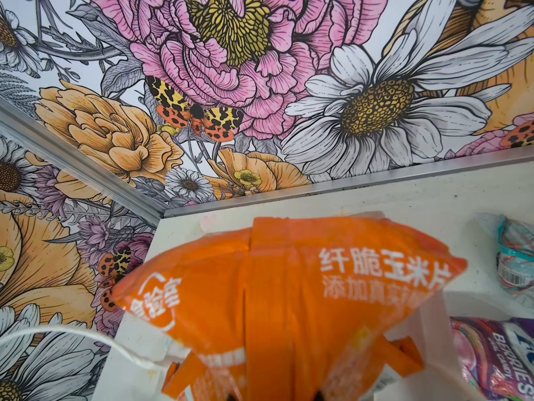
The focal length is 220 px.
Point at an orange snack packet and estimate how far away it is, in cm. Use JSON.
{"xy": [217, 299], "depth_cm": 6.8}
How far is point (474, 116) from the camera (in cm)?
33.1
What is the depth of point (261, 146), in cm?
43.3
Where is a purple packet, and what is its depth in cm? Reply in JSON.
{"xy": [511, 365], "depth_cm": 20.5}
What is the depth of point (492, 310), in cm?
27.6
